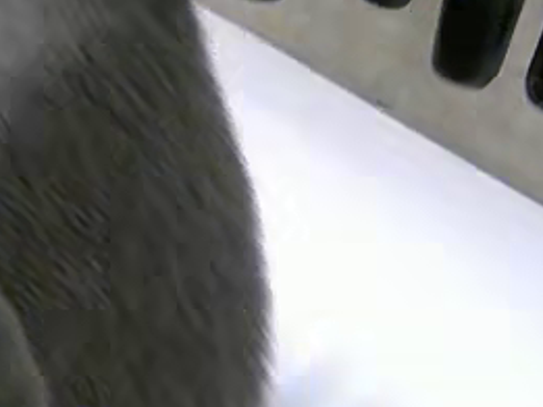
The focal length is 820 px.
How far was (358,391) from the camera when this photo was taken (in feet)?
1.31

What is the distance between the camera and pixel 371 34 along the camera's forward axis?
2.418 feet

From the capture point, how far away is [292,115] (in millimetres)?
637

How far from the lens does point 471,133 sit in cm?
70.9

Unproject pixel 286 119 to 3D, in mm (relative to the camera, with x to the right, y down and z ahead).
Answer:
(10, -62, 622)

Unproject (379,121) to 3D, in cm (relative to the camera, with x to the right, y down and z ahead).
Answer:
(9.1, -6.9, 71.1)

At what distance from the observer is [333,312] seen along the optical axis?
1.450 ft

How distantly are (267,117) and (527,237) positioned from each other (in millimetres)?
212

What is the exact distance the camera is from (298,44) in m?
0.77

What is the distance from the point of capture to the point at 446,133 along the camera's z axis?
719 millimetres

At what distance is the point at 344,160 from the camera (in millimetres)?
598

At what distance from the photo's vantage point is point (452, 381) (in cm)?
43.3

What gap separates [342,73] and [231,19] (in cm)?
12.5

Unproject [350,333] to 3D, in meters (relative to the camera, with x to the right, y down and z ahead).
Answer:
(0.041, 0.069, 0.433)
